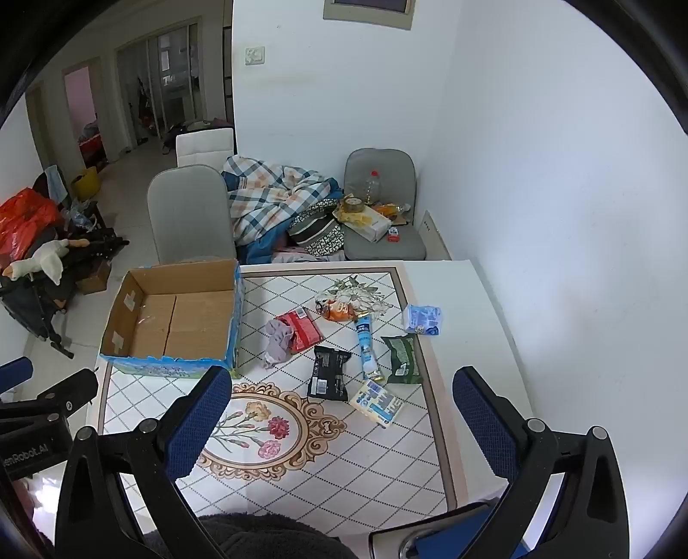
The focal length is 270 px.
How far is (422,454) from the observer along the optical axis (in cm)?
45.6

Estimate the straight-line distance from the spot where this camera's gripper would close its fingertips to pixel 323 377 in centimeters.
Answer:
42.6

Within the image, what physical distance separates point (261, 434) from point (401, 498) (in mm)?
308

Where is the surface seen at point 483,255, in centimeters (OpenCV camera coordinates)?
(48.8, -12.8, 81.7)

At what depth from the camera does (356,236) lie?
1257mm

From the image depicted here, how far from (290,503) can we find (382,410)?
263 millimetres

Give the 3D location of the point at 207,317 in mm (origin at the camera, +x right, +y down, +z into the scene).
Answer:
(-329, 63, 593)

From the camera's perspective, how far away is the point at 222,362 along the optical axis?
448 millimetres

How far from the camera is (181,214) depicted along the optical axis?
0.92m

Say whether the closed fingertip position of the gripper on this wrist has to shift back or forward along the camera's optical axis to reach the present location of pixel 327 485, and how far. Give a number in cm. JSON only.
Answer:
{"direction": "forward", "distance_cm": 27.8}

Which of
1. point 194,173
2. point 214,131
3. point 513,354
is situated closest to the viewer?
point 513,354

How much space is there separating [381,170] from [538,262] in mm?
925

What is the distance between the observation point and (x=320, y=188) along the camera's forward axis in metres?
1.17

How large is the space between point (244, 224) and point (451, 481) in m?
1.16

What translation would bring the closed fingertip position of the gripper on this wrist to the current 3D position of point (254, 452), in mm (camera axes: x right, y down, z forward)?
(-171, 276, 302)

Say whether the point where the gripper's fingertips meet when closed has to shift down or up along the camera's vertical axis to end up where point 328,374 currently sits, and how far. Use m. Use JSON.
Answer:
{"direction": "down", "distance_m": 0.134}

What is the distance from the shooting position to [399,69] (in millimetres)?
858

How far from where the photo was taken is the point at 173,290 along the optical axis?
0.61m

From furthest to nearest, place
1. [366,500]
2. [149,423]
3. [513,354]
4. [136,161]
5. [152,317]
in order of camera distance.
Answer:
1. [136,161]
2. [513,354]
3. [152,317]
4. [366,500]
5. [149,423]

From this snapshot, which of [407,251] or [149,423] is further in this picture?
[407,251]

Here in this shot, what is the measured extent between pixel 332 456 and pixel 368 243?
0.98 m

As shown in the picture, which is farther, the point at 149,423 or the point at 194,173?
the point at 194,173

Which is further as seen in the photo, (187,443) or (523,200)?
(523,200)

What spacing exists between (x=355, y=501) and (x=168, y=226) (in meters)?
1.15

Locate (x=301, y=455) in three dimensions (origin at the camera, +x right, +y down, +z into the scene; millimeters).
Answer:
(-77, 315, 440)

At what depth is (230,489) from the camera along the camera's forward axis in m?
0.37

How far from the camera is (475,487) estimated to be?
15.88 inches
